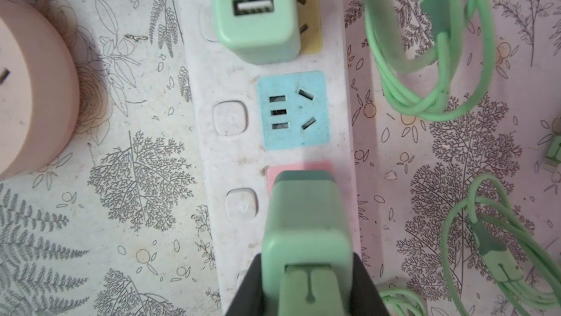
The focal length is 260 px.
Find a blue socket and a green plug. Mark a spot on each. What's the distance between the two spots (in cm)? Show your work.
Blue socket: at (293, 111), depth ≈ 13.0 cm
Green plug: at (304, 217), depth ≈ 7.5 cm
Difference in the image plane ≈ 3.1 cm
Depth difference = 13.0 - 7.5 = 5.5 cm
Straight-line distance = sqrt(difference in the image plane^2 + depth difference^2) = sqrt(3.1^2 + 5.5^2) = 6.3 cm
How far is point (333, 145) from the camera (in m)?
0.133
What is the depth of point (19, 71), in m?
0.126
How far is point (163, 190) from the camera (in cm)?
16.4
